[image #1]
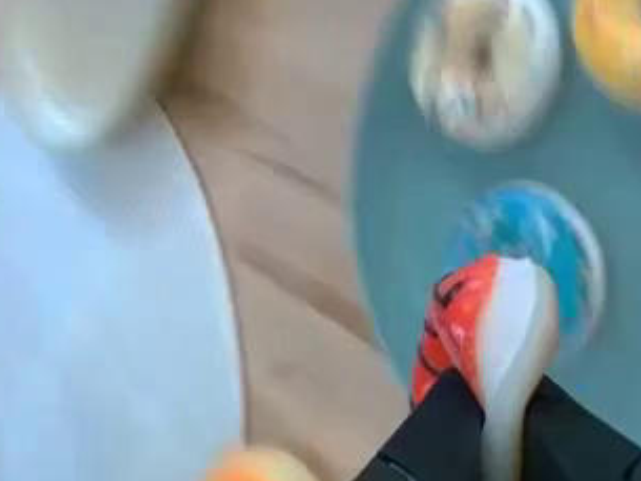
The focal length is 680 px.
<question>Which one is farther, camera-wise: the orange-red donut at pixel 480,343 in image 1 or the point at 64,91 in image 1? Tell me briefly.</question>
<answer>Probably the point at 64,91 in image 1.</answer>
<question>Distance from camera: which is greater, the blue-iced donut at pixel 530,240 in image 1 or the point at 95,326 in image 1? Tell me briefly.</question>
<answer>My answer is the point at 95,326 in image 1.</answer>
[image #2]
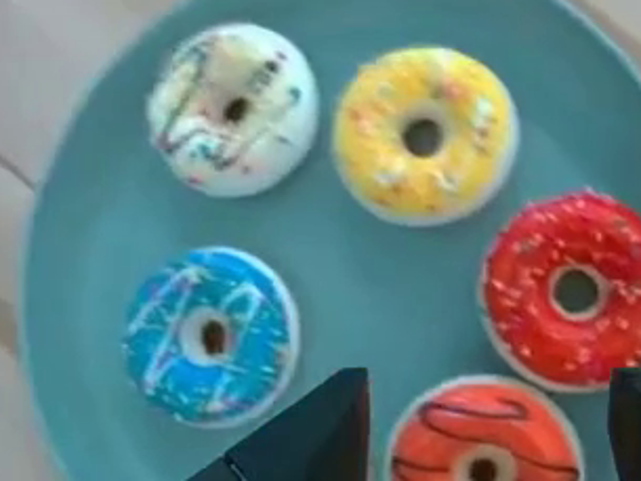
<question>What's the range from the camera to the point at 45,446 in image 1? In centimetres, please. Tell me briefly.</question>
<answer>Close to 46.2 centimeters.</answer>
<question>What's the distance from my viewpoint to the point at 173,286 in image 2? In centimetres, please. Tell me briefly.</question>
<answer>That's 19.4 centimeters.</answer>
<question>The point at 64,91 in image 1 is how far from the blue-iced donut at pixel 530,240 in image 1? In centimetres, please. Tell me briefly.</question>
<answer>It's about 29.7 centimeters.</answer>
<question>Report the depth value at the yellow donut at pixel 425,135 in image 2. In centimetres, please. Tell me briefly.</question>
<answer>The camera is 18.4 centimeters from the yellow donut at pixel 425,135 in image 2.</answer>
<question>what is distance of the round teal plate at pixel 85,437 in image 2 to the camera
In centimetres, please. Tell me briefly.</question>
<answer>It's about 20.3 centimeters away.</answer>
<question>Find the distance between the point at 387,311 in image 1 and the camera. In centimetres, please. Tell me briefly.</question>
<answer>Estimated at 22.0 centimeters.</answer>
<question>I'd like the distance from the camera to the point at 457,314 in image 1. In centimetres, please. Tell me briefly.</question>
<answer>Maybe 9.9 centimeters.</answer>
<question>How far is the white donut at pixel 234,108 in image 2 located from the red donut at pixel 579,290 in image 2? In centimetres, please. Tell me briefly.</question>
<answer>I get 10.5 centimeters.</answer>
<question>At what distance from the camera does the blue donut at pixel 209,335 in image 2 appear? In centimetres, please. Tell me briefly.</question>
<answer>I'd estimate 19.3 centimeters.</answer>
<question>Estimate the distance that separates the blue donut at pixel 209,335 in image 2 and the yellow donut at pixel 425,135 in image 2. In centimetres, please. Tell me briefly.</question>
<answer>8.0 centimeters</answer>
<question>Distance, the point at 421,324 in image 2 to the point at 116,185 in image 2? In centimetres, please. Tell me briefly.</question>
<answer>Close to 10.0 centimeters.</answer>
